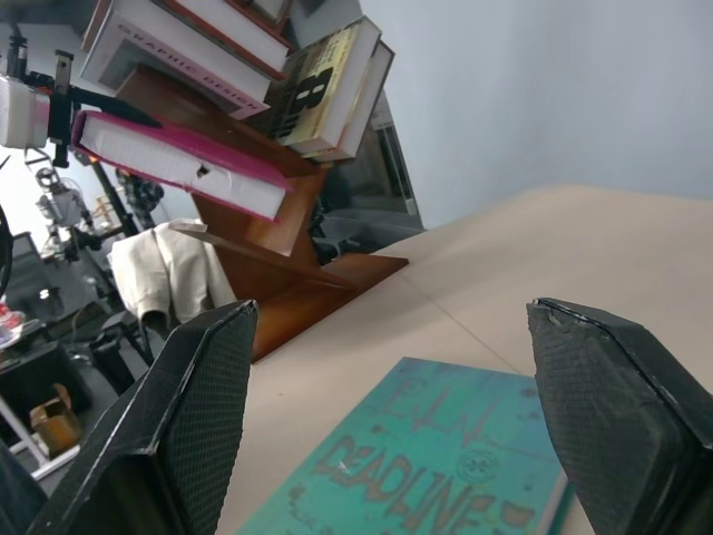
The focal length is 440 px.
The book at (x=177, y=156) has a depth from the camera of 36 centimeters.
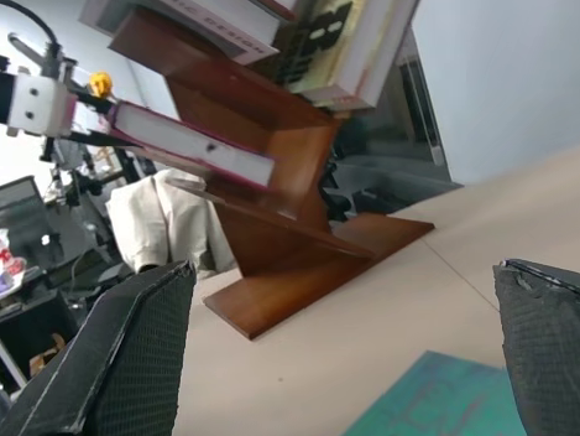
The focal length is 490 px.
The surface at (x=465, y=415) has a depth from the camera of 30 centimeters.
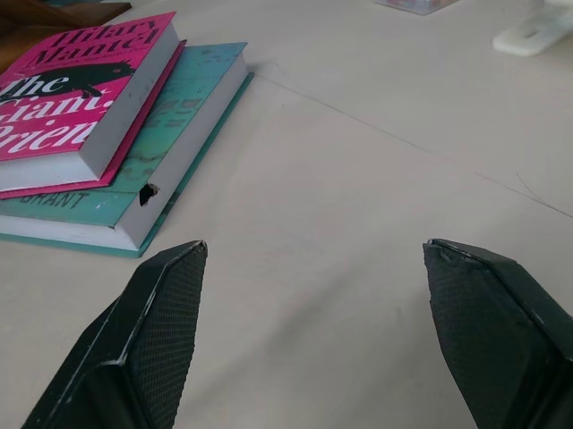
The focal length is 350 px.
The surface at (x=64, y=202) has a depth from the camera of 23 centimeters.
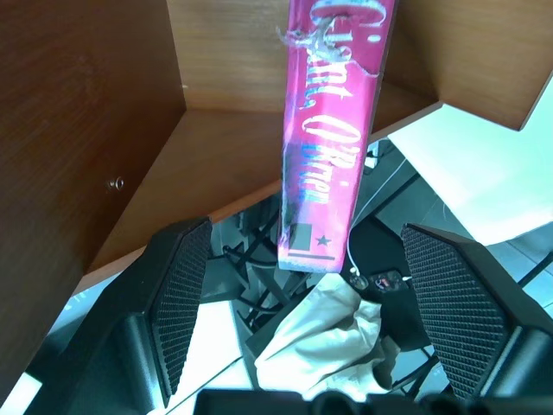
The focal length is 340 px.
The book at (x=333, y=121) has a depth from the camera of 11 centimeters.
